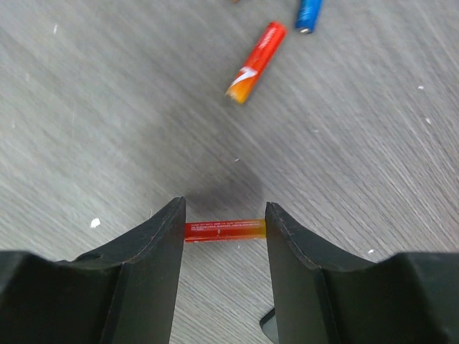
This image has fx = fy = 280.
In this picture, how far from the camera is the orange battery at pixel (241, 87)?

13.9cm

